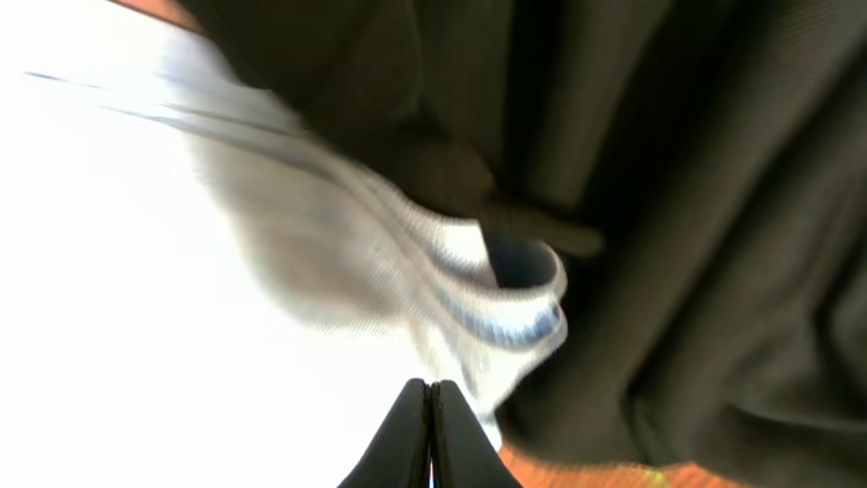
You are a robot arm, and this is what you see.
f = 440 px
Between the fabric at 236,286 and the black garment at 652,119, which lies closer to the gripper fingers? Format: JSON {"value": "fabric"}
